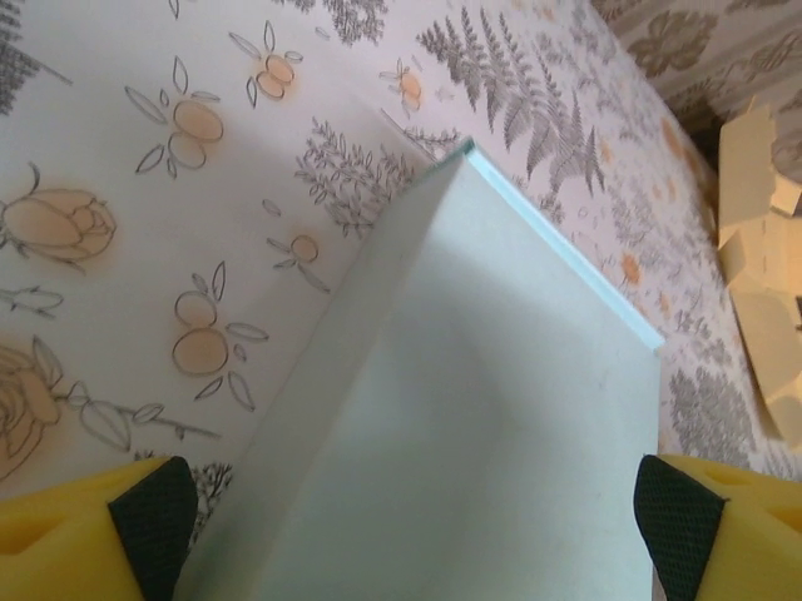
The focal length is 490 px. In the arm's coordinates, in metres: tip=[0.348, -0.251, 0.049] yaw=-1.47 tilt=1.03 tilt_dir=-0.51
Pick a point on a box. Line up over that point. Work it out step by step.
Box: at (501, 401)
Going straight down, the gripper lands at: (414, 479)
Gap right in the picture: about 0.021 m
Gap up in the picture: about 0.016 m
Picture right, in the arm's axes = (cos(yaw), sin(yaw)) = (cos(-1.47), sin(-1.47)) = (0.101, -0.995)
Picture up, in the arm's axes = (-sin(yaw), cos(yaw)) = (0.995, 0.101)
Move = gap right * picture right + gap up * picture up = 0.021 * (0.101, -0.995) + 0.016 * (0.995, 0.101) = (0.018, -0.019) m
Target = tip + move = (0.348, -0.251) + (0.018, -0.019) = (0.366, -0.270) m
Length of the move = sqrt(0.018^2 + (-0.019)^2) = 0.026 m
Lined up before moving (within 0.02 m)? 0.026 >= 0.02, so no
